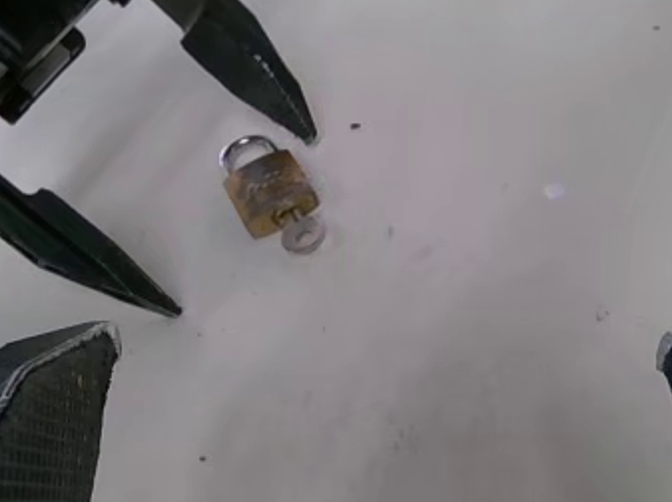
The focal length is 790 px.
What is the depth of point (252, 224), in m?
0.226
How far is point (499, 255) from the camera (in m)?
0.204
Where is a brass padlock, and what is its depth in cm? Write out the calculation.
Position in the image: (270, 188)
Endpoints: (240, 214), (306, 176)
Size in pixels = sqrt((306 - 240)^2 + (214 - 176)^2) = 76 px
Physical size: about 2.2 cm
Depth = focal length * physical size / size in pixels = 790 * 2.2 / 76 = 22.9 cm
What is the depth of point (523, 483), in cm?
16.6
